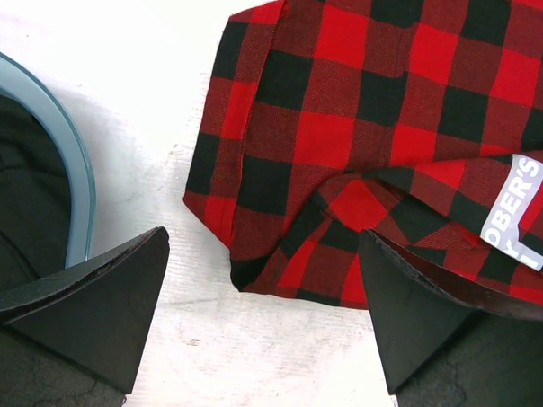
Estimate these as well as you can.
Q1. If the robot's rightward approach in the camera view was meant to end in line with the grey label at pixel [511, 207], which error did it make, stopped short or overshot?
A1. stopped short

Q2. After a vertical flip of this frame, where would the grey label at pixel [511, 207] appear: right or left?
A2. right

